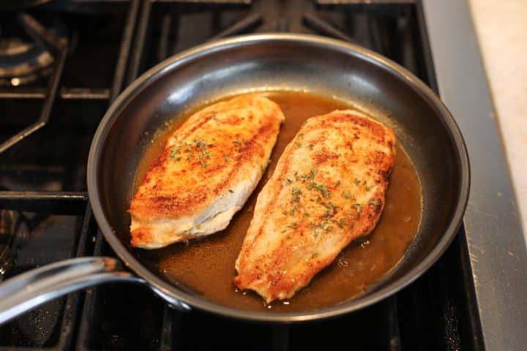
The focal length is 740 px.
**The golden brown chicken breast @ [315, 202] is how far from the camera?
A: 52.1 cm
B: 82.4 cm**
A

**Camera-wise, pixel [492, 283] or pixel [120, 9], which is closer?
A: pixel [120, 9]
B: pixel [492, 283]**
B

**how far away is pixel [179, 175] from the camera in this shot
A: 53.7 cm
B: 32.0 cm**
A

**Estimate the camera's range to pixel [167, 264].
A: 51.9 cm
B: 80.9 cm**
A

